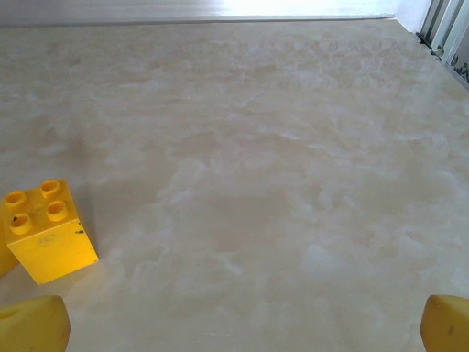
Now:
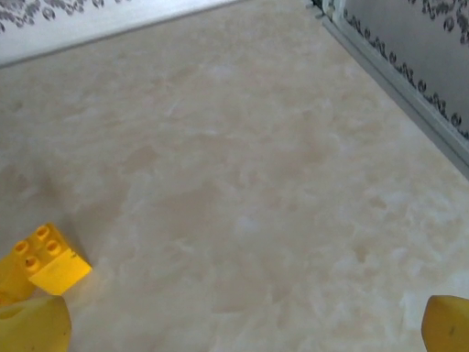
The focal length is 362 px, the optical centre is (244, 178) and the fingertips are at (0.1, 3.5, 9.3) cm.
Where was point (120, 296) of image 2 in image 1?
[125, 309]
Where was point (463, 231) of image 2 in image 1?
out of view
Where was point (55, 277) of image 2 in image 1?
[46, 254]
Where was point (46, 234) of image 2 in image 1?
[53, 190]
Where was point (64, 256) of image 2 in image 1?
[67, 227]
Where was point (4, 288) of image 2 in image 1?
out of view
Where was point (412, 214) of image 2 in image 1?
out of view
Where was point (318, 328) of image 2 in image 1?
out of view
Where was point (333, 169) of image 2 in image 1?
[449, 216]
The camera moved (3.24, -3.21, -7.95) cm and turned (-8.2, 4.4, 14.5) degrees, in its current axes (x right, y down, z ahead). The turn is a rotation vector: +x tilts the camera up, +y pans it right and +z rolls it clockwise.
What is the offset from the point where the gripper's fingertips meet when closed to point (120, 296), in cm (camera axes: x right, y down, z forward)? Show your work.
In image 1: (125, 309)
Lens distortion: small
Without the rotation = (125, 309) rotated by (8.2, -4.4, -14.5) degrees = (130, 284)
Parallax in y = 284 - 296 = -12 px
Pixels from centre = 284 - 178 = 106 px
Depth = (focal length · move down - pixels from centre · move ahead) / parallax = (362 · (-3.21) - 106 · (-7.95)) / (-12) = (-1162.02 - (-842.7)) / (-12) = -319.32 / (-12) = 26.6 cm
Right of the camera = (x - centre x) · depth / focal length = (120 - 244) · 26.6 / 362 = -9.1 cm
Down from the camera = (y - centre y) · depth / focal length = (296 - 178) · 26.6 / 362 = 8.7 cm
From the fingertips = (right, down, depth) - fingertips = (-9.1, 8.7, 26.6) - (0.1, 3.5, 9.3) = (-9.2, 5.2, 17.3) cm
If I closed now, would that point be between the fingertips? no
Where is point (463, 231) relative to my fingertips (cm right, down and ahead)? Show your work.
In image 1: out of view, so can't triangulate
Depth ≈ 27.3 cm
Right of the camera ≈ 16.8 cm
Down from the camera ≈ 4.1 cm
From the fingertips = (right, down, depth) - fingertips = (16.8, 4.1, 27.3) - (0.1, 3.5, 9.3) = (16.7, 0.6, 18.0) cm
If I closed now, would that point be between the fingertips? no
